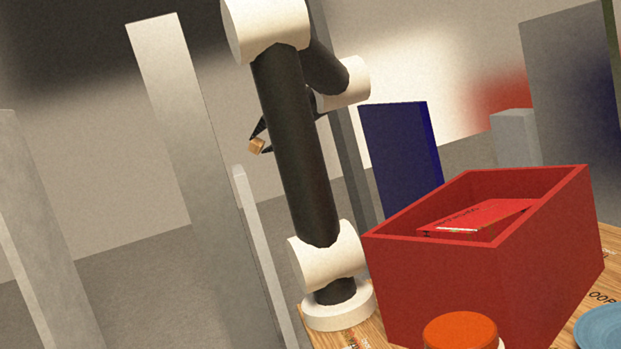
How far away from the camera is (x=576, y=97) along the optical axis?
2004mm

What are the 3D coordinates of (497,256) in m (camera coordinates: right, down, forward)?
(0.204, 0.089, 0.505)

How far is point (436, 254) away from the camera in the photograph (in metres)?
0.56

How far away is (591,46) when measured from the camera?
1.85 meters

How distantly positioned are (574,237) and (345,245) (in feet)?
1.08

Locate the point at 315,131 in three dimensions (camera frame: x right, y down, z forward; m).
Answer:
(0.007, -0.067, 0.716)

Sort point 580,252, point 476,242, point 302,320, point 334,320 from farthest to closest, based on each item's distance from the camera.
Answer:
point 302,320, point 334,320, point 580,252, point 476,242

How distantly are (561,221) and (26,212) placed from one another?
157.6cm

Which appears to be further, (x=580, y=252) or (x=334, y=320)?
(x=334, y=320)

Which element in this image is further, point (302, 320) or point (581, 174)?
point (302, 320)

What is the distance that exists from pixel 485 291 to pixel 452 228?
0.11 meters

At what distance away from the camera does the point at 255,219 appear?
5.537 feet

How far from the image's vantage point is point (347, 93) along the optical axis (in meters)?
0.93

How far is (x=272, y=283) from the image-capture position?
1732 millimetres

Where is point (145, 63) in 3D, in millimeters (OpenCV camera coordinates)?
(-616, -414, 1728)

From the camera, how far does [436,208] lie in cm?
75.8

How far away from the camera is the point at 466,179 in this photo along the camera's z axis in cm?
82.0

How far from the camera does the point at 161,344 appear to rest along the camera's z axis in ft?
7.71

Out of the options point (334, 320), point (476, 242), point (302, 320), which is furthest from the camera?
point (302, 320)

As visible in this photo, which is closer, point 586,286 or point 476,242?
point 476,242

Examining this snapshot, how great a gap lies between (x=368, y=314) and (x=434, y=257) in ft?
0.78

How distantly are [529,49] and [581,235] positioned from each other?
5.885ft

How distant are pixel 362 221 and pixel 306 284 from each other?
4.519 ft
